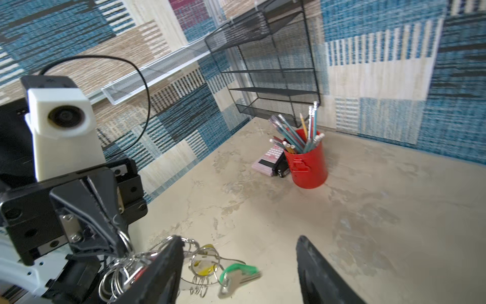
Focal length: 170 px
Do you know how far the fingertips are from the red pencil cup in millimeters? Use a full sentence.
From the fingertips, the distance to the red pencil cup comes to 335 mm.
